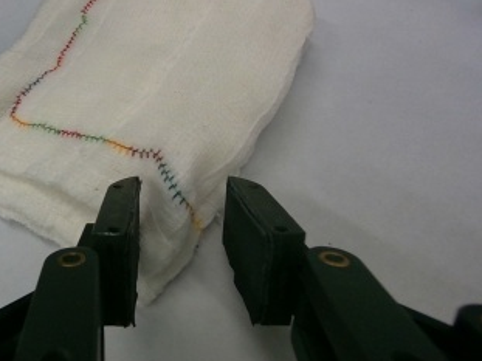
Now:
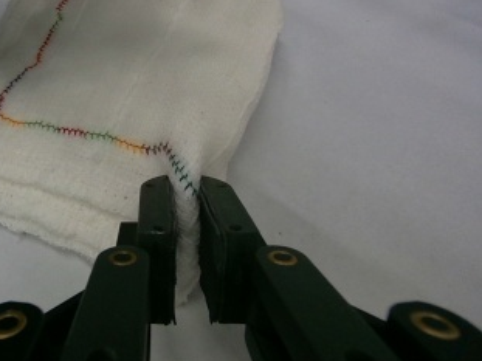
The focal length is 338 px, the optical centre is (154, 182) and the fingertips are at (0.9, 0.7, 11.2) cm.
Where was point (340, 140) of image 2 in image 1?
[388, 141]
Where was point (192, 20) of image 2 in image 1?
[216, 26]
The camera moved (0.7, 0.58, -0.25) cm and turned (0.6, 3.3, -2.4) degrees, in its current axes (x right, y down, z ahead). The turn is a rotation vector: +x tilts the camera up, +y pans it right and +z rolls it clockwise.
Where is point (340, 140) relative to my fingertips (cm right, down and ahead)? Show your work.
In image 1: (388, 141)
Lens distortion: small
Corrected for the turn = (388, 141) rotated by (-0.6, -3.3, 2.4) degrees = (361, 155)
Parallax in x = 361 - 340 = 21 px
Pixels from centre = 361 - 154 = 207 px
Depth = (focal length · move right - pixels from centre · move ahead) / parallax = (338 · 0.7 - 207 · (-0.25)) / 21 = (236.6 - (-51.75)) / 21 = 288.35 / 21 = 13.7 cm
Right of the camera = (x - centre x) · depth / focal length = (340 - 154) · 13.7 / 338 = 7.5 cm
Down from the camera = (y - centre y) · depth / focal length = (140 - 182) · 13.7 / 338 = -1.7 cm
Offset = (right, down, depth) - fingertips = (7.5, -1.7, 13.7) - (0.9, 0.7, 11.2) = (6.6, -2.4, 2.5) cm
Is that point where the fingertips would close? no
